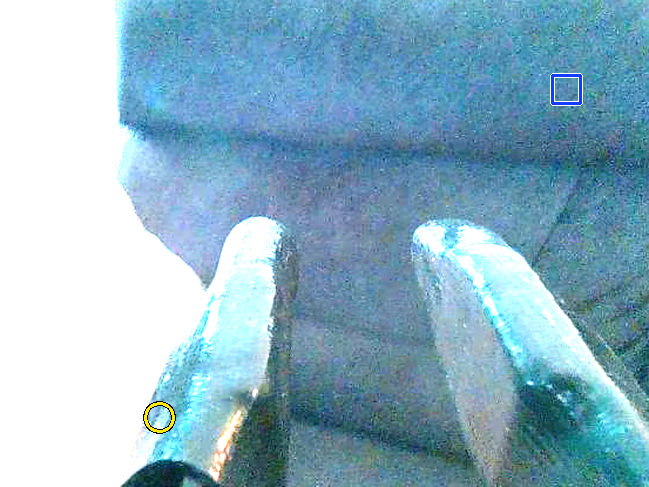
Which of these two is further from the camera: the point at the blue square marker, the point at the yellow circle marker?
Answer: point at the blue square marker
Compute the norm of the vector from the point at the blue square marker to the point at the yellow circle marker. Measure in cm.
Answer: 43.5
